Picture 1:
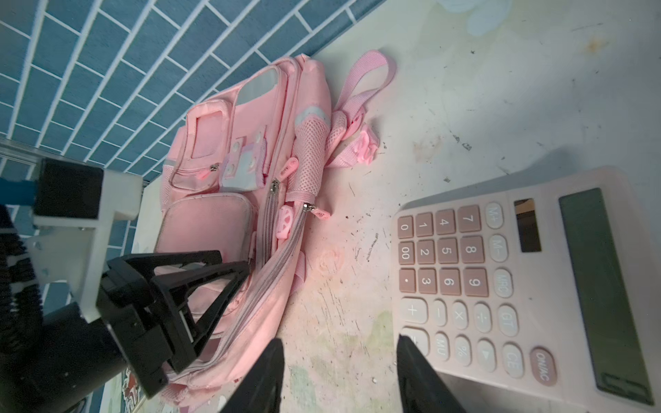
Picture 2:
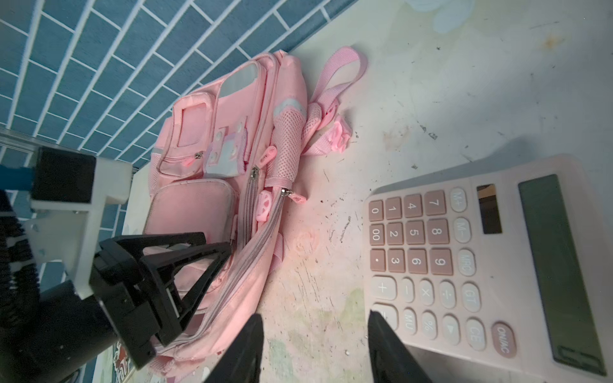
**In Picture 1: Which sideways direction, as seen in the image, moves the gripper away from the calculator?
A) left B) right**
A

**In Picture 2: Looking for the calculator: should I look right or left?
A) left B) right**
B

